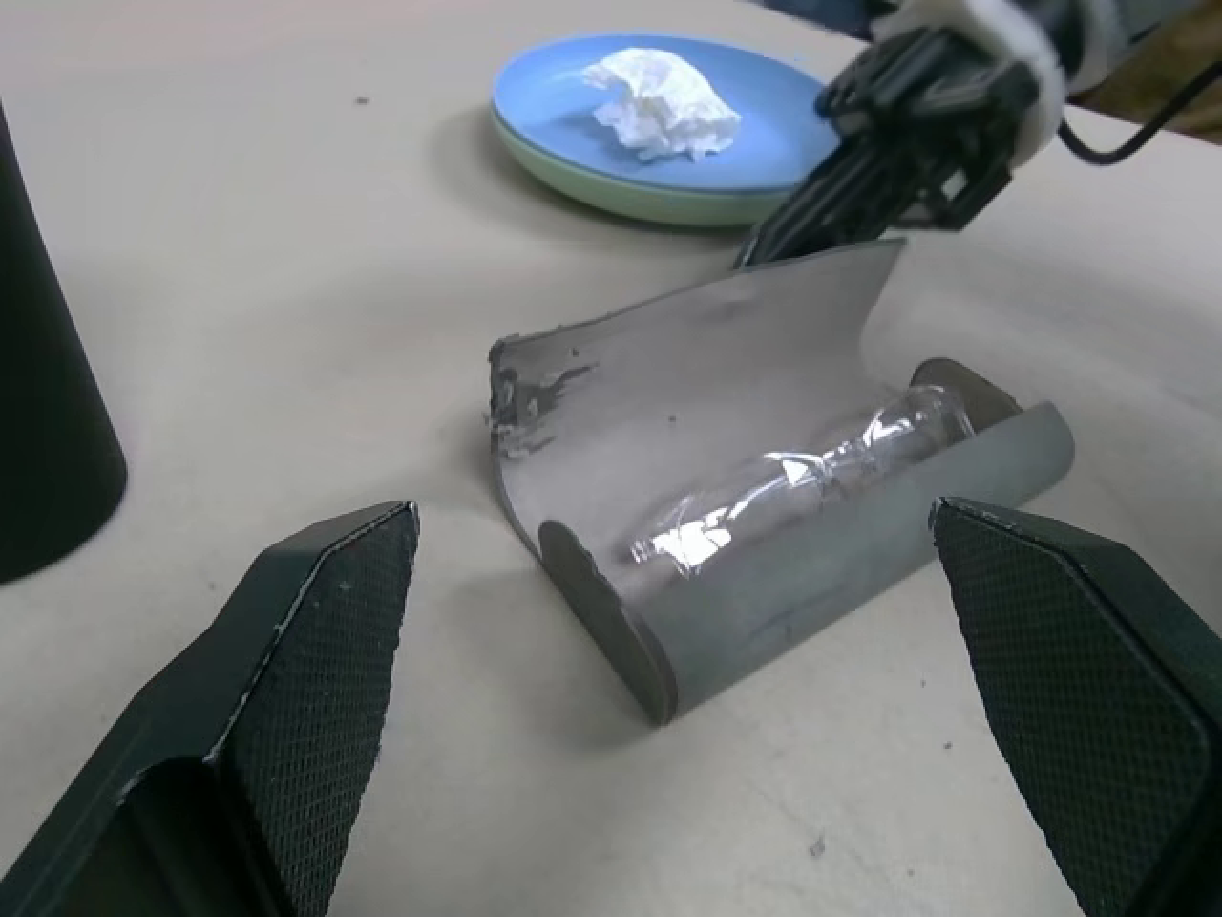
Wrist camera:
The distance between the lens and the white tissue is 14 inches.
